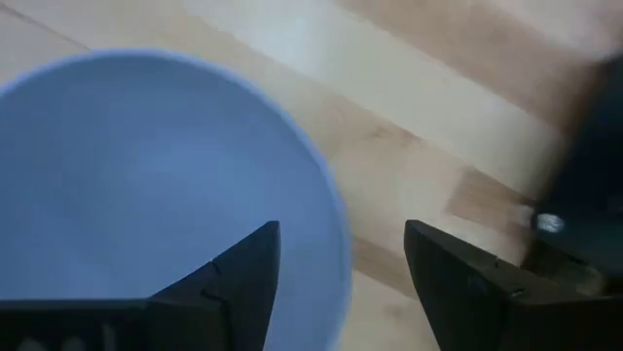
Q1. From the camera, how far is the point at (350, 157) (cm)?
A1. 19.1 centimeters

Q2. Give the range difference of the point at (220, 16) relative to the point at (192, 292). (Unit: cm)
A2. 12.1 centimeters

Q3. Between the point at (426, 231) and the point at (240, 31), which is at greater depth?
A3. the point at (240, 31)

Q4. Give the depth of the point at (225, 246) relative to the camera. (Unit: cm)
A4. 18.2 centimeters

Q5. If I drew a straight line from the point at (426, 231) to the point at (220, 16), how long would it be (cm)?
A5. 16.4 centimeters

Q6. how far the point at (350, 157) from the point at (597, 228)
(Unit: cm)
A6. 14.1 centimeters

